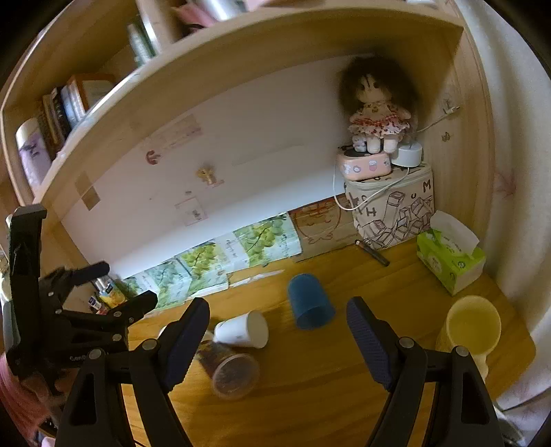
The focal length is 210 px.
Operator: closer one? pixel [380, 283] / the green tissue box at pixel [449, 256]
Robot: the green tissue box at pixel [449, 256]
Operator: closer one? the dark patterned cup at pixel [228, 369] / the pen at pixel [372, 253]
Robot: the dark patterned cup
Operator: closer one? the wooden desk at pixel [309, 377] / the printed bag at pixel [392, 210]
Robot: the wooden desk
